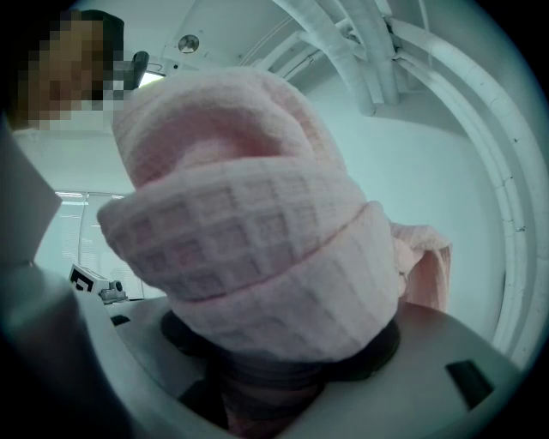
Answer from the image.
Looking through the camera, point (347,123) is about 76 centimetres away.
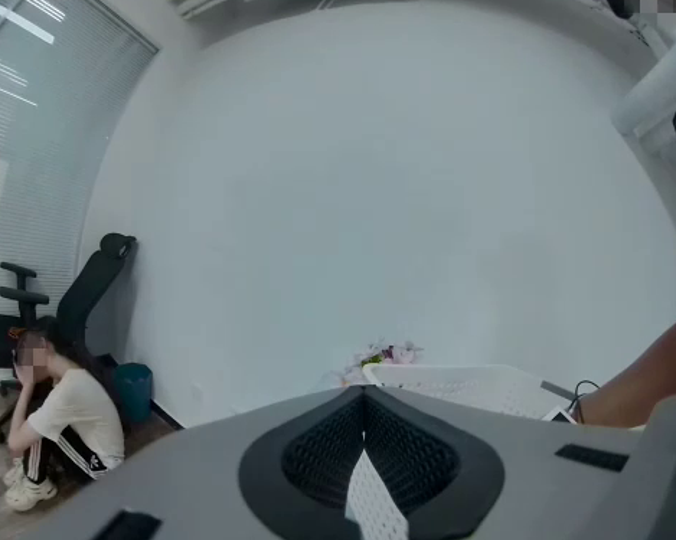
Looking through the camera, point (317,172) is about 74 centimetres away.
